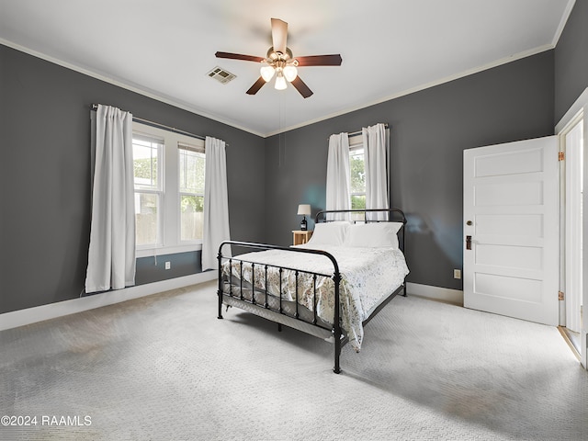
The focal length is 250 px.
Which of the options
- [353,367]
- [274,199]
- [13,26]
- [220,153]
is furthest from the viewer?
[274,199]

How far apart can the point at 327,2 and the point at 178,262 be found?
12.4ft

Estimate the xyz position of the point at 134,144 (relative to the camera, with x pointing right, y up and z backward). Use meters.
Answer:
(-2.26, 1.07, -3.53)

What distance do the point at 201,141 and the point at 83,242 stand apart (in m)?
2.25

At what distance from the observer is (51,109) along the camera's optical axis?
2801 mm

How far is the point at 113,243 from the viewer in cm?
315

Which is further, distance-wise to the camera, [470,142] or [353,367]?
[470,142]

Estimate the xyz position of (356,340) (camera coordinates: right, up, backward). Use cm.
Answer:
(45, -87, -181)

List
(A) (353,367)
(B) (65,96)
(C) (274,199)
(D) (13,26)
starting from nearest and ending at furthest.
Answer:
(A) (353,367) < (D) (13,26) < (B) (65,96) < (C) (274,199)

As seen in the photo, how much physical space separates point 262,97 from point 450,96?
2.61 meters

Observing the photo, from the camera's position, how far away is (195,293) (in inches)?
146

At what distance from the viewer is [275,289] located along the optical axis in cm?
229

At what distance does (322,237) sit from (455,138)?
7.30 feet

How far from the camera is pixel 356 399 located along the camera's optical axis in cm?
158

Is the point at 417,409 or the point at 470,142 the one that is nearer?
the point at 417,409

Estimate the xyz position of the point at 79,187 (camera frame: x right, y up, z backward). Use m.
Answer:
(-2.58, 0.39, -3.00)

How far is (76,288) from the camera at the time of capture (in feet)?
9.78

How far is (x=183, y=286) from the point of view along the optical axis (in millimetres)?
4023

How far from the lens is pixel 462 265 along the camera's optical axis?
3.22 m

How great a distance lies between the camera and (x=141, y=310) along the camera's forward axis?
9.97ft

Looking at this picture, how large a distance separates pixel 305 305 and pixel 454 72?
3.43m

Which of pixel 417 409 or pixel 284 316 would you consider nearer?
pixel 417 409

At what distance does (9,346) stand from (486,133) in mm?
5436
